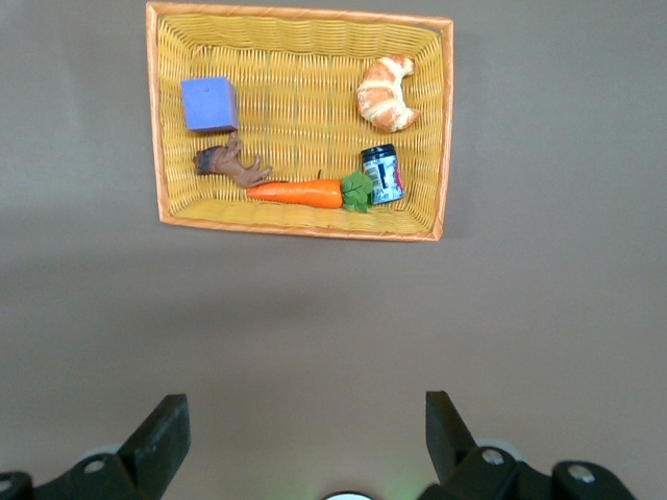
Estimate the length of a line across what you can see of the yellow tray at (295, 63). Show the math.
Real span: about 39.4 cm
Opposite edges: (151, 115), (450, 129)
Span in the image = sqrt((450 - 151)^2 + (129 - 115)^2) = 299 px
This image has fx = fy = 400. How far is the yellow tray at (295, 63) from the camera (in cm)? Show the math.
Depth = focal length * real span / span in the image = 400 * 39.4 / 299 = 52.7 cm
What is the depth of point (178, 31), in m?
0.537
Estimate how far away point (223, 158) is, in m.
0.573
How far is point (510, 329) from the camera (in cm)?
63.8
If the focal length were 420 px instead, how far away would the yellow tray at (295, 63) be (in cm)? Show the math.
Depth = focal length * real span / span in the image = 420 * 39.4 / 299 = 55.3 cm
